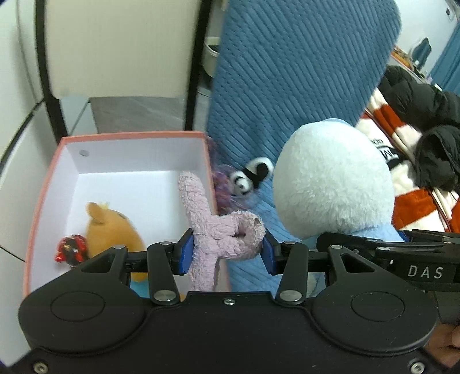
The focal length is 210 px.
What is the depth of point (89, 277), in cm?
6.3
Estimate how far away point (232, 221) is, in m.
0.146
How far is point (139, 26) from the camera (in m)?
0.264
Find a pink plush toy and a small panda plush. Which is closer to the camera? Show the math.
Pink plush toy: pixel (235, 235), depth ≈ 14.5 cm
Small panda plush: pixel (246, 179), depth ≈ 46.8 cm
Depths: 14.5 < 46.8
Closer to the camera: pink plush toy
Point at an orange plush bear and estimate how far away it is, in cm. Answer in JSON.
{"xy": [109, 227], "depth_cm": 26.9}
